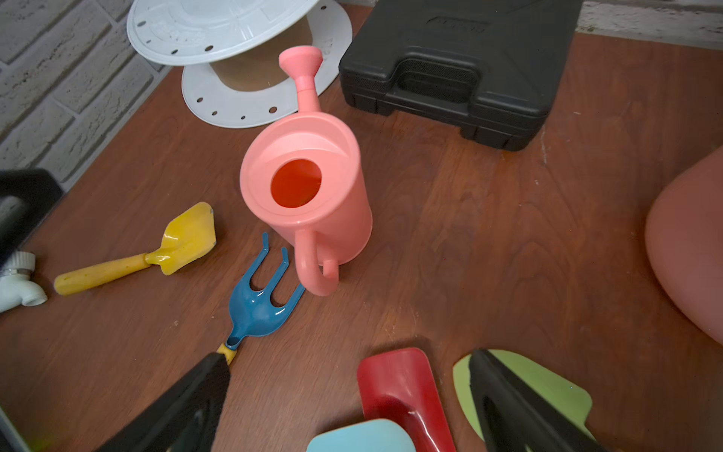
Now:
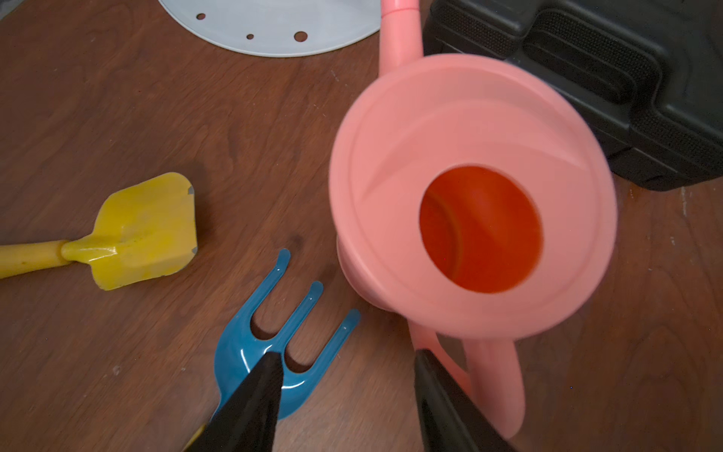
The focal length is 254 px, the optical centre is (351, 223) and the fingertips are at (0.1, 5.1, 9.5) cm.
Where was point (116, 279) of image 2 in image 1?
[173, 268]
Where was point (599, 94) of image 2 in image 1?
[450, 99]
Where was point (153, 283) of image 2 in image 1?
[194, 271]
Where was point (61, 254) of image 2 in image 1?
[145, 260]
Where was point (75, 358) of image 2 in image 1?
[154, 319]
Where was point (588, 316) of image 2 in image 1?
[474, 244]
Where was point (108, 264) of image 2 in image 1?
[169, 261]
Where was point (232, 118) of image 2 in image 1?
[235, 167]
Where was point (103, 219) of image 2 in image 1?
[166, 237]
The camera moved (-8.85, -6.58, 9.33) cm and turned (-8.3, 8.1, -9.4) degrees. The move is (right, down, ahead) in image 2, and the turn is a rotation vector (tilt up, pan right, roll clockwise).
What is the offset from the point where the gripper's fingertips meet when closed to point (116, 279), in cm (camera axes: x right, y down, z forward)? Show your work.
In image 1: (173, 268)
Lens distortion: small
With the camera's turn undone = (173, 268) rotated by (8.3, -8.1, 9.4) degrees = (112, 198)
Parallax in y = 198 − 279 = -81 px
Pixels from centre = 198 − 223 = -25 px
Depth = (focal length × move down − pixels from centre × move ahead) / parallax = (254 × (-6.58) − (-25) × 9.33) / (-81) = (-1671.32 − (-233.25)) / (-81) = -1438.07 / (-81) = 17.8 cm
Right of the camera ≈ -16.5 cm
Down from the camera ≈ 3.7 cm
From the fingertips = (right, down, depth) − fingertips = (-16.5, 3.7, 17.8) − (0.1, 5.1, 9.5) = (-16.6, -1.4, 8.3) cm
Between the fingers? no
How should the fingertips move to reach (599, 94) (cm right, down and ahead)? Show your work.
In image 1: (450, 99)
Lens distortion: small
With the camera's turn undone = (450, 99) rotated by (8.3, -8.1, 9.4) degrees = (439, 74)
Parallax in x = 439 − 599 = -160 px
Pixels from centre = 439 − 351 = 88 px
Depth = (focal length × move right − pixels from centre × move ahead) / parallax = (254 × (-8.85) − 88 × 9.33) / (-160) = (-2247.9 − 821.04) / (-160) = -3068.94 / (-160) = 19.2 cm
Right of the camera ≈ 18.9 cm
Down from the camera ≈ -9.1 cm
From the fingertips = (right, down, depth) − fingertips = (18.9, -9.1, 19.2) − (0.1, 5.1, 9.5) = (18.8, -14.2, 9.7) cm
Between the fingers? no
